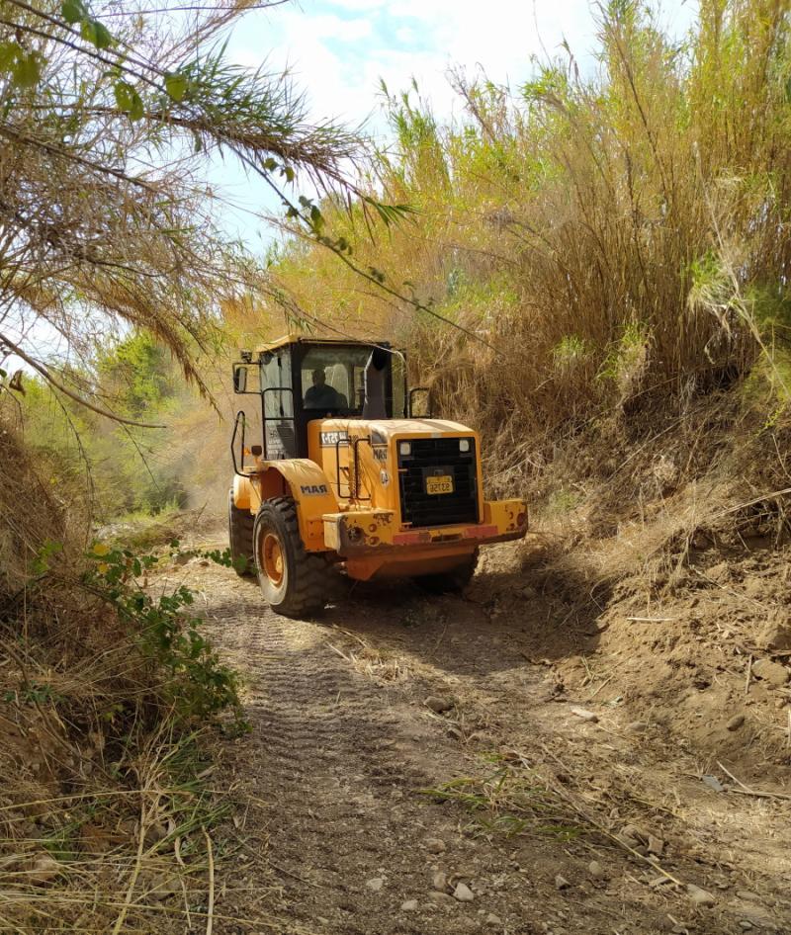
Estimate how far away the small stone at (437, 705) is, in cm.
423.8
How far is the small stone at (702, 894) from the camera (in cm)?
261.5
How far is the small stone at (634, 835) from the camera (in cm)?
299.4
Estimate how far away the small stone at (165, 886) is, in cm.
239.3
